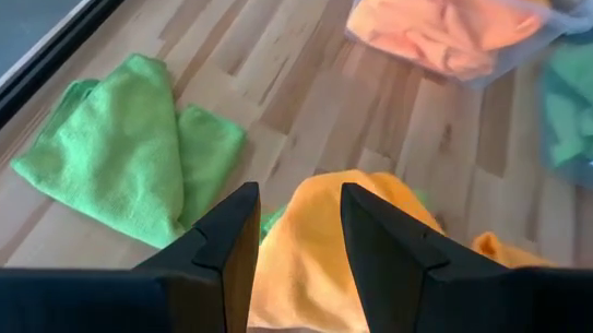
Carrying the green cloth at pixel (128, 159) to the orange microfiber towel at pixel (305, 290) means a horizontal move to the right in the frame.
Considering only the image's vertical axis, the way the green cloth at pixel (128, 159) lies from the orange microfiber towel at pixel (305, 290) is up.
